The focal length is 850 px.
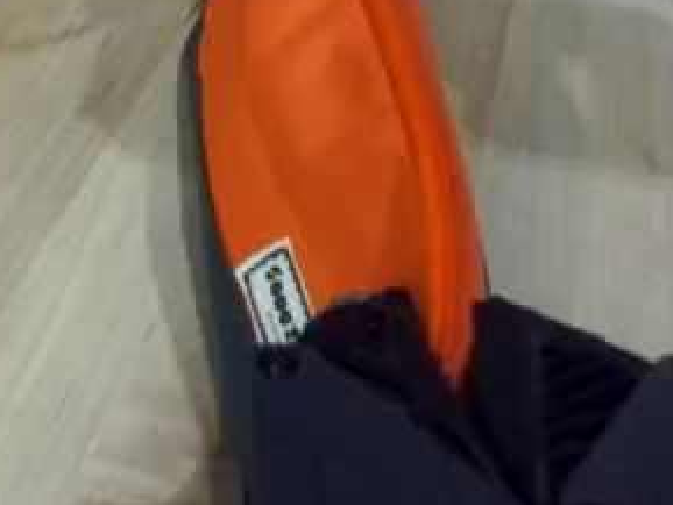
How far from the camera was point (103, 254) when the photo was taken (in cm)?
27.3

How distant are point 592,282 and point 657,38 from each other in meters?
0.18

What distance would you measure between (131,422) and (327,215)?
0.277 feet

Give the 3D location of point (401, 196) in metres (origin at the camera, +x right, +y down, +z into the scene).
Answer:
(0.016, -0.014, 0.215)

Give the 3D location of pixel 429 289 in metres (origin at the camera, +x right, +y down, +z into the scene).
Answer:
(0.021, 0.009, 0.204)

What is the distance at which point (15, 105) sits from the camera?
297 mm

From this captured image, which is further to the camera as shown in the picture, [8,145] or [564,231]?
[564,231]

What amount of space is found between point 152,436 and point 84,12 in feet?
0.61

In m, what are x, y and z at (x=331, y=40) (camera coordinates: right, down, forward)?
(-0.002, -0.058, 0.235)

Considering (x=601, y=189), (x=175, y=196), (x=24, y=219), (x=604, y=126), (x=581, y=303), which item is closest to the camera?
(x=24, y=219)

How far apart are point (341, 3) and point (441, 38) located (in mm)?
175

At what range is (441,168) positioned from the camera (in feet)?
0.70

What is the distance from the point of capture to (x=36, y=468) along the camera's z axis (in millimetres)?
225

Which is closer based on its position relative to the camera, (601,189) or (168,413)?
(168,413)

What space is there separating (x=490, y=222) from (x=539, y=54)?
0.12m

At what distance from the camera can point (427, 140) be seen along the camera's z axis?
0.21 meters

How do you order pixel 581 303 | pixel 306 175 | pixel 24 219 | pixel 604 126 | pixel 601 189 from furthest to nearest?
pixel 604 126 > pixel 601 189 > pixel 581 303 > pixel 24 219 > pixel 306 175

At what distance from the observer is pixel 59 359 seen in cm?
24.6

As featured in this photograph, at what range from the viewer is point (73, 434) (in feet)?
0.77

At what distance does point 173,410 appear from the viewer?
0.25 meters

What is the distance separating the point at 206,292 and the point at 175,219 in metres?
0.03

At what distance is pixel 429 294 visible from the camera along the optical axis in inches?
8.02

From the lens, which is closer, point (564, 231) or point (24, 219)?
point (24, 219)
